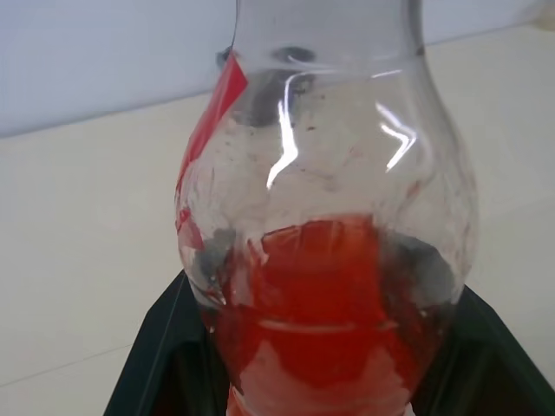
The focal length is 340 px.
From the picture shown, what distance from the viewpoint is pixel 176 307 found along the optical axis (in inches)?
2.77

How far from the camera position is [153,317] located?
0.224 ft
